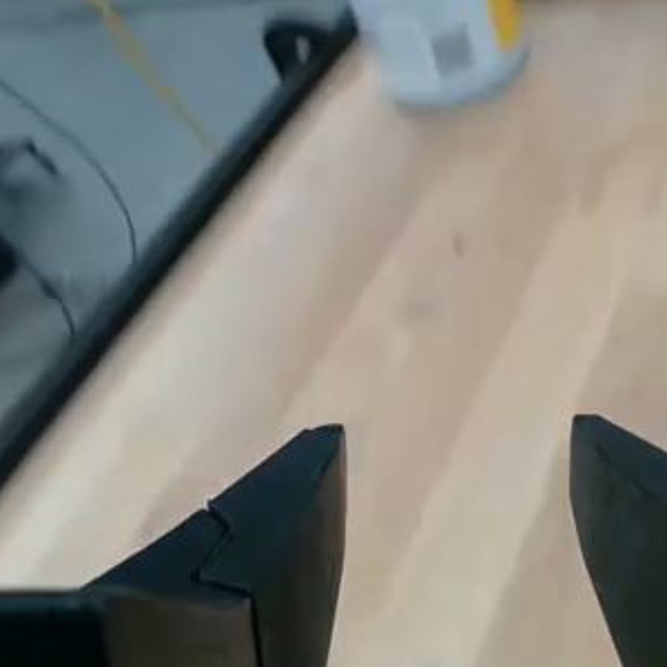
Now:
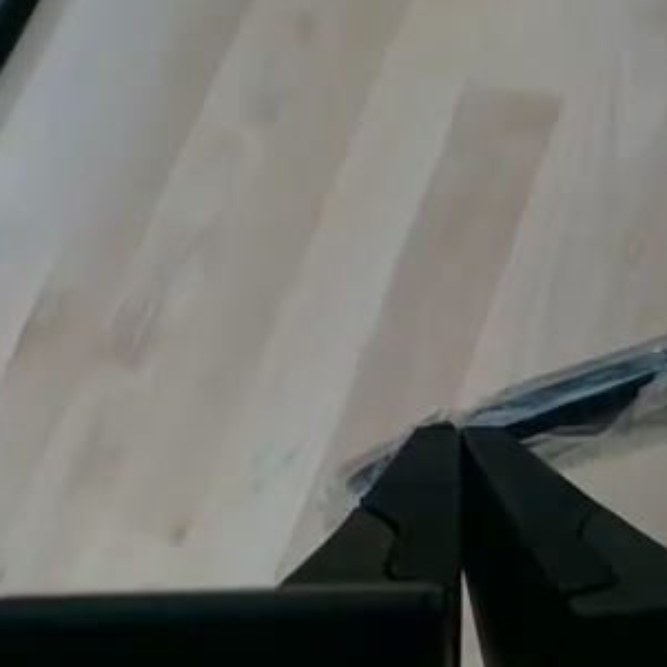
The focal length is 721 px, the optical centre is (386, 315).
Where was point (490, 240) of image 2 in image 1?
[663, 436]
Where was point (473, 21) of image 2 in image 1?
[626, 230]
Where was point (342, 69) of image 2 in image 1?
[494, 274]
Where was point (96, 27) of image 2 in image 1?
[259, 242]
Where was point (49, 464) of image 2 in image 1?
hidden
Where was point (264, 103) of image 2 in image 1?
[415, 303]
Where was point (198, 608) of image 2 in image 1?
on the gripper
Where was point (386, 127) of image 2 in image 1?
[540, 324]
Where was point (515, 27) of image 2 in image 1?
out of view
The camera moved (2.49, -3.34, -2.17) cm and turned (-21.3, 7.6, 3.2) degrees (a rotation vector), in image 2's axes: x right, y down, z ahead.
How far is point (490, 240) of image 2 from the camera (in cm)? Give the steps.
Match in image 1: (663, 436)
Lens distortion: small
Corrected for the turn = (663, 436) rotated by (21.3, -7.6, -3.2) degrees = (558, 152)
Parallax in y = 152 - 240 = -88 px
Pixels from centre = 152 - 315 = -163 px
Depth = (focal length * move down - pixels from centre * move ahead) / parallax = (721 * (-3.34) - (-163) * (-2.17)) / (-88) = (-2408.14 - 353.71) / (-88) = -2761.85 / (-88) = 31.4 cm
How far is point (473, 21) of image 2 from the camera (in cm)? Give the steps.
Match in image 1: (626, 230)
Lens distortion: small
Corrected for the turn = (626, 230) rotated by (21.3, -7.6, -3.2) degrees = (532, -72)
Parallax in y = -72 - 21 = -93 px
Pixels from centre = -72 - 315 = -387 px
Depth = (focal length * move down - pixels from centre * move ahead) / parallax = (721 * (-3.34) - (-387) * (-2.17)) / (-93) = (-2408.14 - 839.79) / (-93) = -3247.93 / (-93) = 34.9 cm
